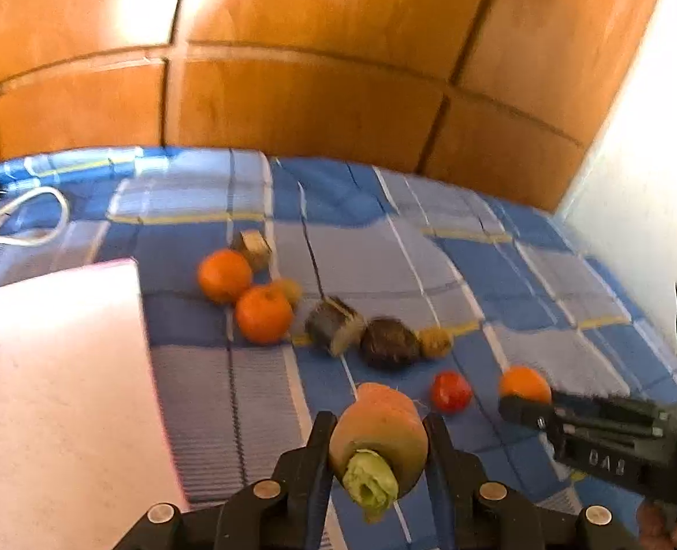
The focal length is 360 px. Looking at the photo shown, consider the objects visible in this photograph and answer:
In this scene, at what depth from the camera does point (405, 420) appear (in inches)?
3.68

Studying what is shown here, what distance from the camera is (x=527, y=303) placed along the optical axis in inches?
14.10

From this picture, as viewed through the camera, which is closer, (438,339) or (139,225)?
(438,339)

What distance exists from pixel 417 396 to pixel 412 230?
0.197 meters

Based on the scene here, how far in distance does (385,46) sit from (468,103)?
0.166m

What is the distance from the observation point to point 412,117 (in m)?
0.489

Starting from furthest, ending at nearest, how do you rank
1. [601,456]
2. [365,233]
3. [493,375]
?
[365,233] > [493,375] > [601,456]

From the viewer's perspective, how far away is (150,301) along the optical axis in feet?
0.807

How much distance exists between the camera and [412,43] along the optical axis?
407 mm

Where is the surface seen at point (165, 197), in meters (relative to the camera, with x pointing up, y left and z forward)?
(0.088, 0.186, 0.345)

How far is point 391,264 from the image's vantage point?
34.5 cm

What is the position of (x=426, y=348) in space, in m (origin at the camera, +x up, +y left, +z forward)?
(-0.055, -0.066, 0.258)

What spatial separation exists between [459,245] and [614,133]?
520mm

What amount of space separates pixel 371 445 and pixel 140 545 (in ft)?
0.218

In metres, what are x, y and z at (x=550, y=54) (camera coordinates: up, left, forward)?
(0.393, -0.334, 0.437)

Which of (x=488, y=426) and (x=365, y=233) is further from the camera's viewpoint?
(x=365, y=233)

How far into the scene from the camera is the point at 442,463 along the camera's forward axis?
81mm

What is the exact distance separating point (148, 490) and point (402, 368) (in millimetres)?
190

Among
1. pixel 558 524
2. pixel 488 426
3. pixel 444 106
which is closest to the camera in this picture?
pixel 558 524

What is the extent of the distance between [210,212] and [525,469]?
358mm

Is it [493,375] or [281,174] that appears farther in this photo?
[281,174]

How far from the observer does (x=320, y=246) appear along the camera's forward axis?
345 millimetres

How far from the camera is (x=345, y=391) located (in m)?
0.224
